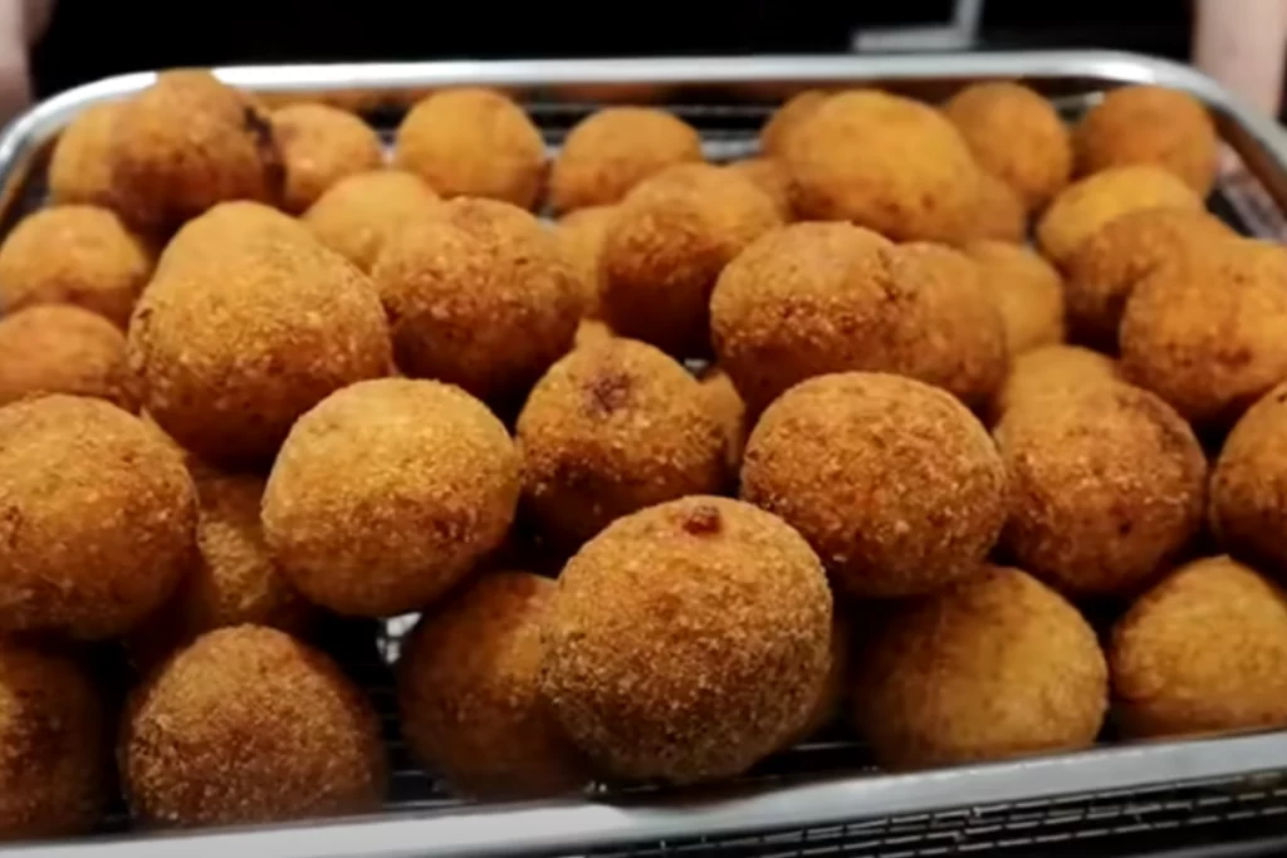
<question>i need the depth for the round food ball at column 688, row 641
Report lengths in cm. Number only.</question>
<answer>50.5</answer>
<question>Give me the range from the camera to the point at column 155, row 550. Report lengths in cm. Number only.</question>
<answer>53.9</answer>
<question>Estimate depth: the point at column 251, row 324. Report lengths in cm. Number only.</question>
<answer>56.4</answer>
<question>So how far away from us is the point at column 622, row 239 in this picture, in cm? Number only.</question>
<answer>62.3</answer>
